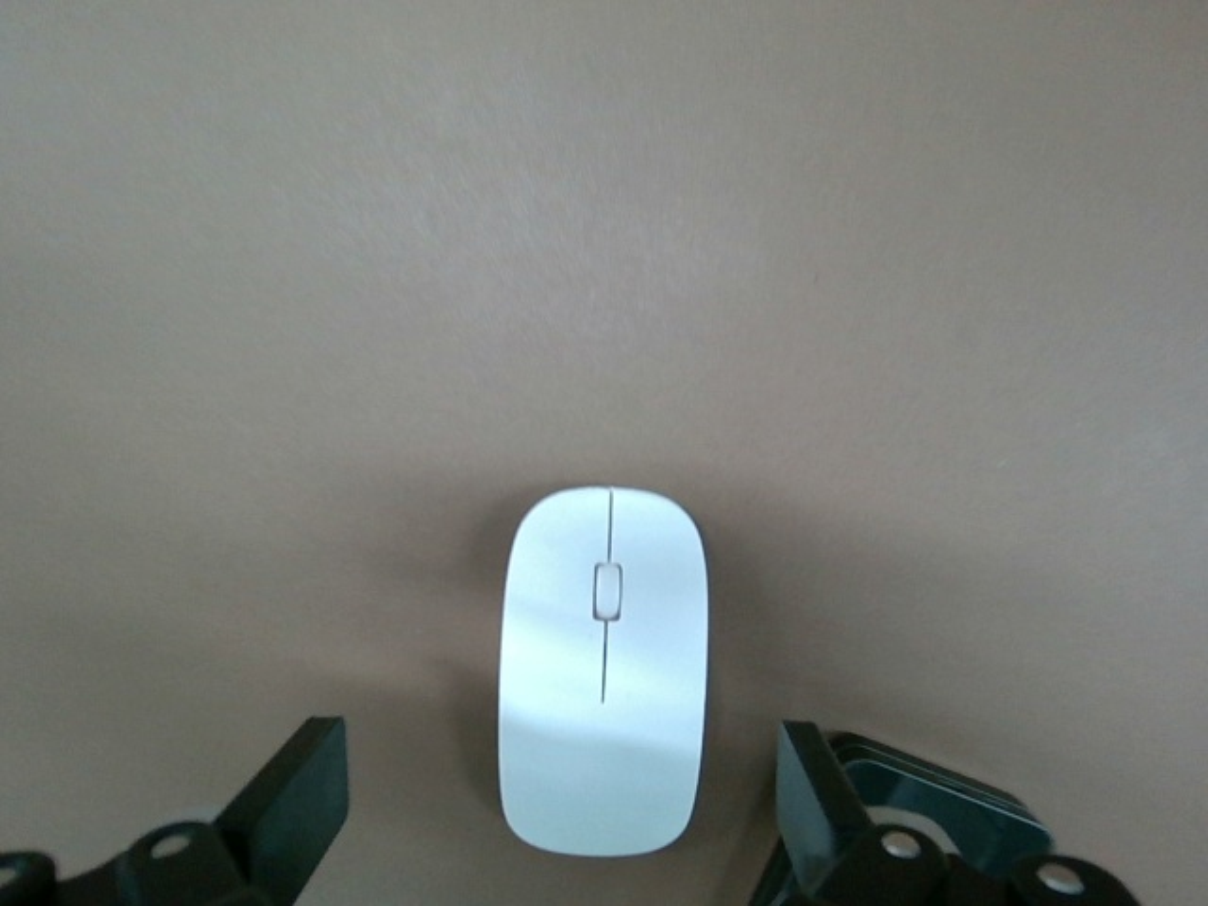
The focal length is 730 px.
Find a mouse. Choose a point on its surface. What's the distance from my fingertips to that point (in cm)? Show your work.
Where the fingertips would meet: at (564, 737), depth ≈ 16.4 cm
Mouse: at (606, 589), depth ≈ 20.5 cm
Forward = object depth - fingertip depth = 20.5 - 16.4 = 4.1 cm
Right of the fingertips ≈ 0.9 cm
Down from the fingertips ≈ -2.6 cm
Distance = √(forward² + right² + down²) = √(4.1² + 0.9² + (-2.6)²) = 4.9 cm
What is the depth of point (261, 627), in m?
0.225
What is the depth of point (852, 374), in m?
0.219
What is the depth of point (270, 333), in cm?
21.4
